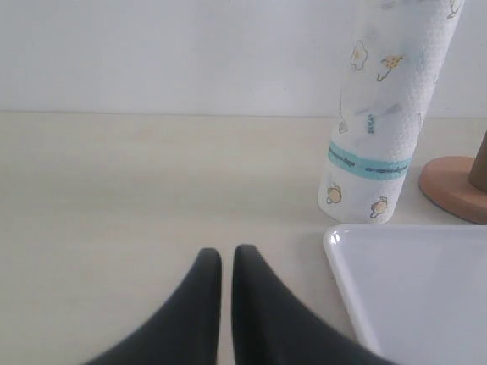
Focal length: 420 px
How far must the end effector travel sideways and vertically to aim directly at the tray located at column 415, row 296? Reply in plain English.
I'd say 15.5 centimetres right and 13.9 centimetres down.
How far in front of the tool tip does the tray located at column 415, row 296 sit along the tool axis, ignoring sideways offset? Reply in plain English.
Around 19.5 centimetres to go.
